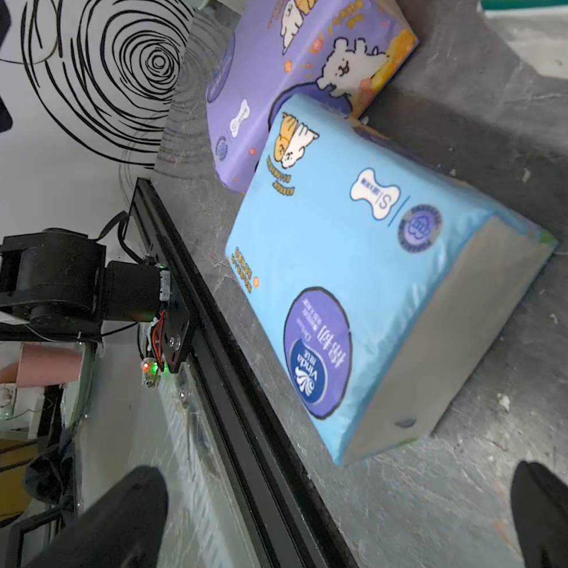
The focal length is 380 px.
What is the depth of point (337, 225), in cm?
14.7
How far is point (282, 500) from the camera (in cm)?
24.7
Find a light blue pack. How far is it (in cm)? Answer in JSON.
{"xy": [385, 264], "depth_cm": 12.6}
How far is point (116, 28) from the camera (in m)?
0.584
